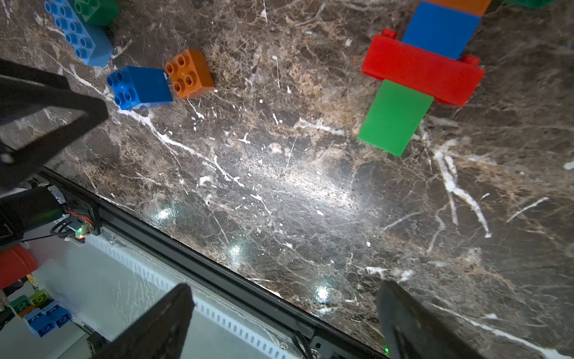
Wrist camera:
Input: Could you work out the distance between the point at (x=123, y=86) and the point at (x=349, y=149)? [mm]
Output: approximately 224 millimeters
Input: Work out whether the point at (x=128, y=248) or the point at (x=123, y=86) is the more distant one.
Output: the point at (x=128, y=248)
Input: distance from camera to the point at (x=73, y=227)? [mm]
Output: approximately 385 millimeters
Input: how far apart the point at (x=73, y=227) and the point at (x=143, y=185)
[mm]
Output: approximately 230 millimeters
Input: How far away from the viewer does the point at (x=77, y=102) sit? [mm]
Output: approximately 147 millimeters
